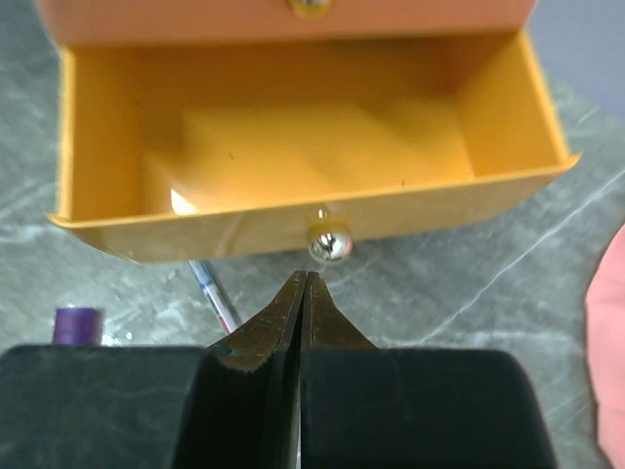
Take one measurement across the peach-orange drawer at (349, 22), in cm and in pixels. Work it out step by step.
Actual size ≈ 21.4 cm
Opposite edges: (45, 22), (524, 22)
Size in pixels = 524 - 45 = 479 px
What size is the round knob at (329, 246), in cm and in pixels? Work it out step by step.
Actual size ≈ 2.1 cm
Opposite edges: (309, 246), (352, 246)
Size in pixels = 352 - 309 = 43 px
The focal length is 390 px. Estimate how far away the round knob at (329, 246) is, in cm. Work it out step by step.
Distance from the camera = focal length · actual size / size in pixels = 390 · 2.1 / 43 = 19.0 cm
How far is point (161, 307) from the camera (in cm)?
30.7
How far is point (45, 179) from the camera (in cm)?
32.6
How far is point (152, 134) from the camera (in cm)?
23.8
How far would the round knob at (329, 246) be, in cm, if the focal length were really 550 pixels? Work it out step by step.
Distance from the camera = focal length · actual size / size in pixels = 550 · 2.1 / 43 = 26.9 cm
